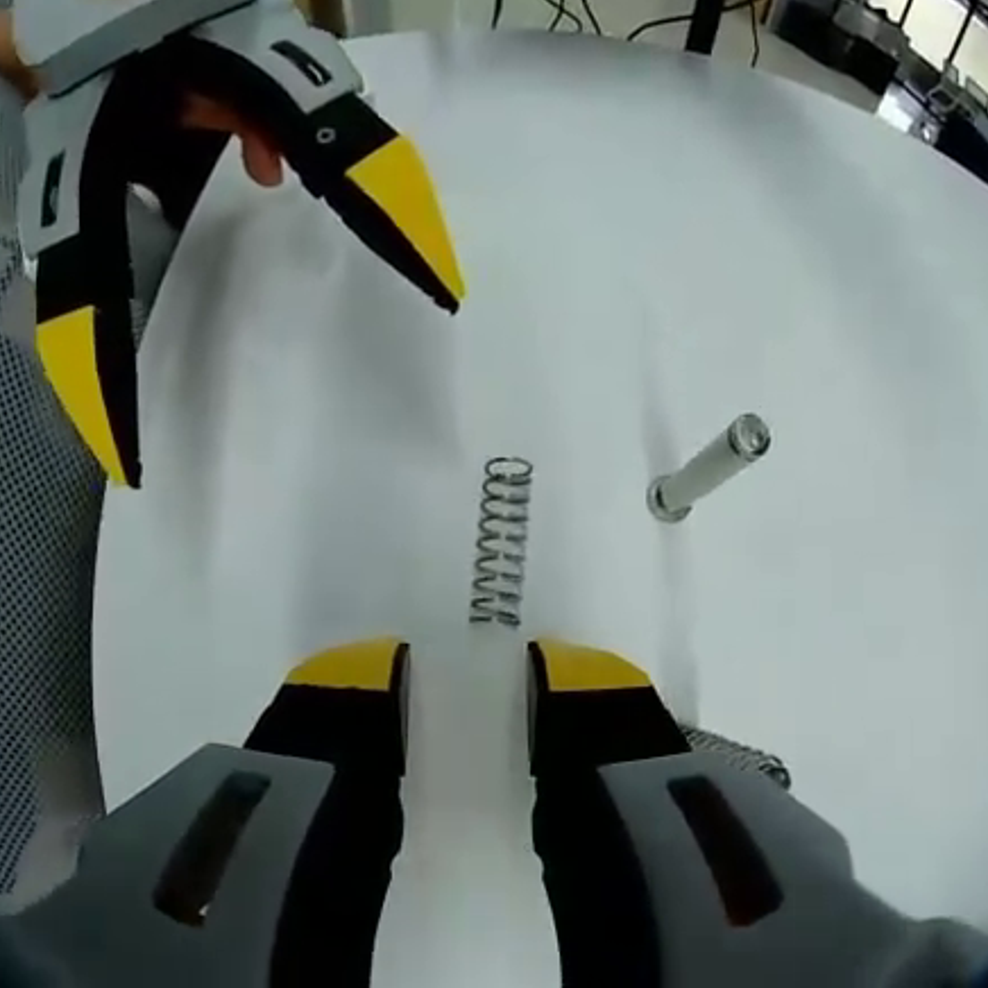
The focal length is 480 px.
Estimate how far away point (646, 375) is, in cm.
17.5
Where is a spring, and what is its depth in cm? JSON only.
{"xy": [501, 544], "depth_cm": 15.1}
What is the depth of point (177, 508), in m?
0.159
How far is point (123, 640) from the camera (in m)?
0.138
